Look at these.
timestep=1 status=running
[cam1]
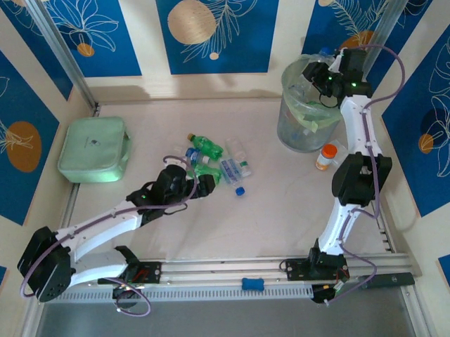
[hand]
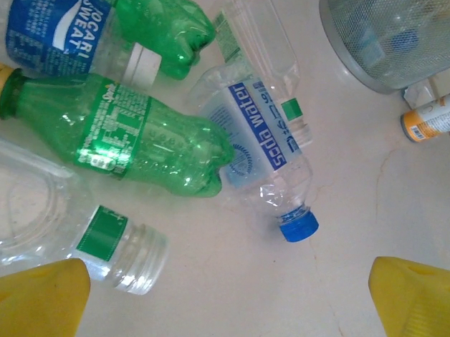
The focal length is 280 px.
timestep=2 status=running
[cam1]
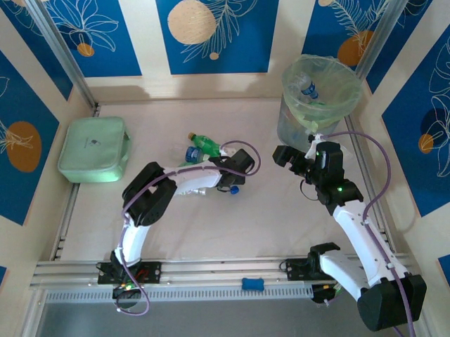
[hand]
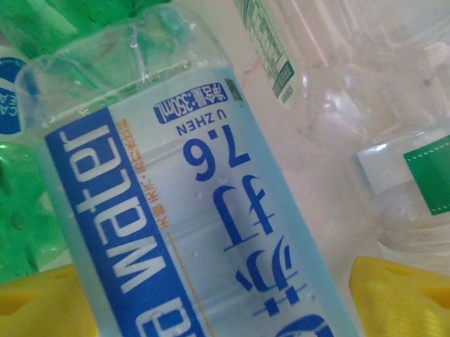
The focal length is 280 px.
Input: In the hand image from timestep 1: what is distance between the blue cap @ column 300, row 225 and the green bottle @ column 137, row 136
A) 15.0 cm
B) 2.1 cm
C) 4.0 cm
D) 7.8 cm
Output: A) 15.0 cm
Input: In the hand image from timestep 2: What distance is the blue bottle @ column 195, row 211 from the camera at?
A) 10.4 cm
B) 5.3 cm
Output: B) 5.3 cm
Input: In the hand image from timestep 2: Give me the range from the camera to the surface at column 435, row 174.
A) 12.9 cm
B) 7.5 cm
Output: B) 7.5 cm
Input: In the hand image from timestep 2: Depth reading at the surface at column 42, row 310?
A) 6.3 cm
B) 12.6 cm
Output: A) 6.3 cm
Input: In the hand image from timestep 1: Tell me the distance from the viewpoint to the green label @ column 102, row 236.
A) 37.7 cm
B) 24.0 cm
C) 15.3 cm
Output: C) 15.3 cm
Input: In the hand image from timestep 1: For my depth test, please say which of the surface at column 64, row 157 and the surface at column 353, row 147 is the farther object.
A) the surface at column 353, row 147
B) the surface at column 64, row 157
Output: A) the surface at column 353, row 147
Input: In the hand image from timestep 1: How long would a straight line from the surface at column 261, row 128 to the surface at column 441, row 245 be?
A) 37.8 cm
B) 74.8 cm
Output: A) 37.8 cm
